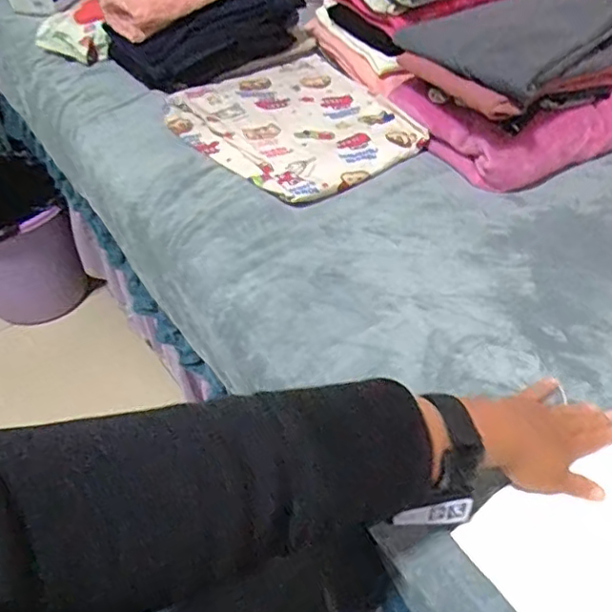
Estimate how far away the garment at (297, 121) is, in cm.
85.3
